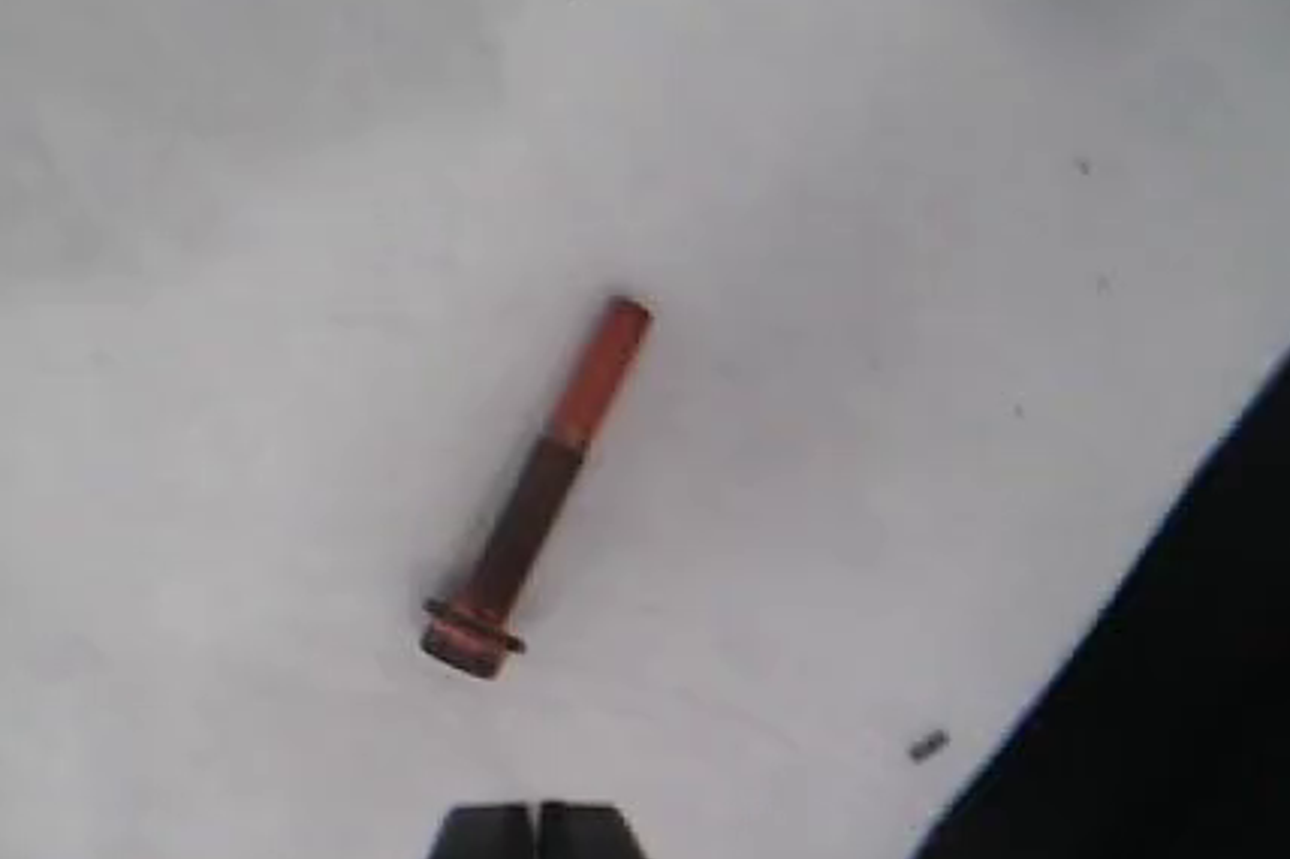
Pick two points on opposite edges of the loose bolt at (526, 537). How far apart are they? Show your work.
Real size ≈ 7.5 cm
Endpoints: (452, 665), (649, 327)
Size in pixels = √((649 − 452)² + (665 − 327)²) = 391 px
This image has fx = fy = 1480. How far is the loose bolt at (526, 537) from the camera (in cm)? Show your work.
Depth = focal length × real size ÷ size in pixels = 1480 × 7.5 ÷ 391 = 28.4 cm
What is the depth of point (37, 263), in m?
0.268
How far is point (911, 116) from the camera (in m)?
0.287
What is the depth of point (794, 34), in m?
0.281
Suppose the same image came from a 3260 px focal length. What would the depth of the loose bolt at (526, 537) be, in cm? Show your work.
Depth = focal length × real size ÷ size in pixels = 3260 × 7.5 ÷ 391 = 62.5 cm
